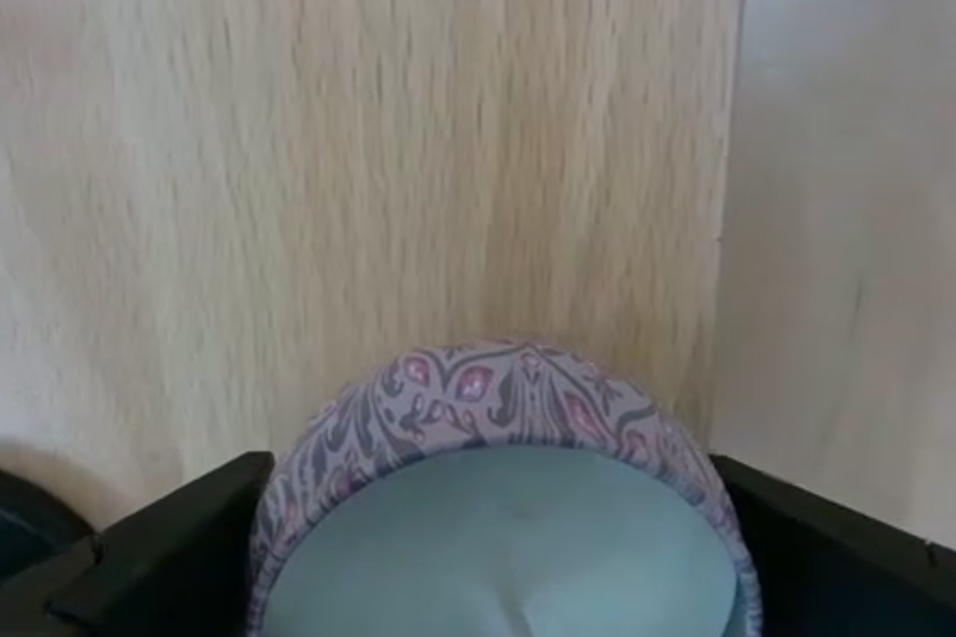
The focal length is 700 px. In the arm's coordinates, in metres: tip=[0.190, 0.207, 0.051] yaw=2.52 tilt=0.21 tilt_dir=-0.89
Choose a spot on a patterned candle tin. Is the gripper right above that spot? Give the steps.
Patterned candle tin: at (497, 547)
Spot straight below the gripper: (488, 481)
Error right in the picture ≈ 0.005 m
Error up in the picture ≈ 0.007 m (measured parallel to the ground, though from here the point appears below the landing spot)
Picture right, in the arm's axes = (cos(yaw), sin(yaw)) = (cos(2.52), sin(2.52)) = (-0.813, 0.582)
Picture up, in the arm's axes = (-sin(yaw), cos(yaw)) = (-0.582, -0.813)
Move = error right × picture right + error up × picture up = 0.005 × (-0.813, 0.582) + 0.007 × (-0.582, -0.813) = (-0.008, -0.003) m
New position = tip + move = (0.190, 0.207) + (-0.008, -0.003) = (0.182, 0.204) m
Length of the move = √((-0.008)² + (-0.003)²) = 0.009 m
Lined up (within 0.02 m)? 0.009 < 0.02, so yes
